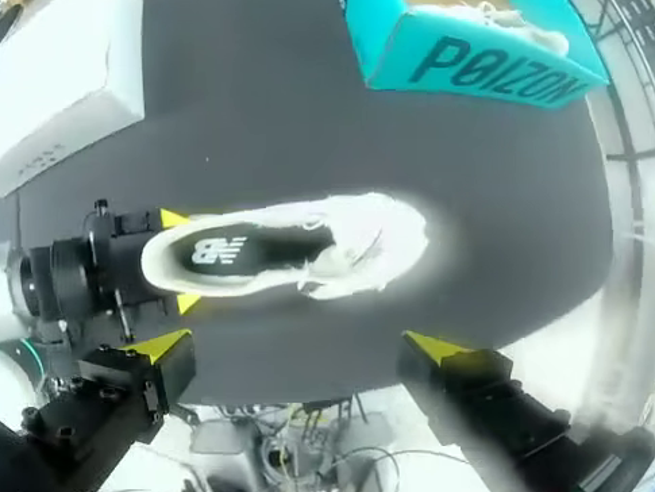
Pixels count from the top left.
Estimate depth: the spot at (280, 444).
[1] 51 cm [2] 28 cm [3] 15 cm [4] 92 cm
[4] 92 cm
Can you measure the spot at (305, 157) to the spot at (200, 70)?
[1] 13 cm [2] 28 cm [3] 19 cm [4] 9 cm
[3] 19 cm
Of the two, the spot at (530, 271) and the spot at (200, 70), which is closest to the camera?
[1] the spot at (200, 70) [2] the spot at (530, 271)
[1] the spot at (200, 70)
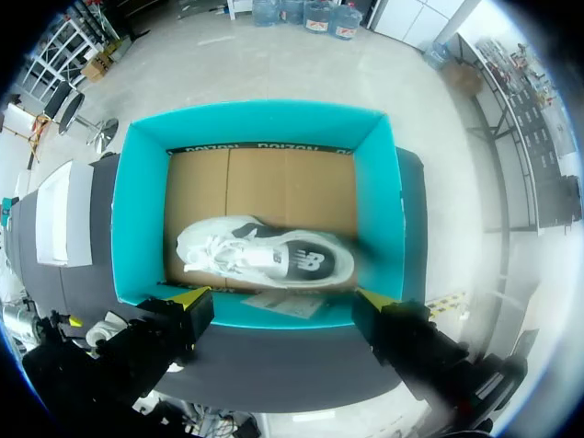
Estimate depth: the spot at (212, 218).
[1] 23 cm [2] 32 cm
[2] 32 cm
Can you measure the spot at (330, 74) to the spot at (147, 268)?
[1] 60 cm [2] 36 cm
[1] 60 cm
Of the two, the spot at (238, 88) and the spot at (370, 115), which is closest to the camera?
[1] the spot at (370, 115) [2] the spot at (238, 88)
[1] the spot at (370, 115)
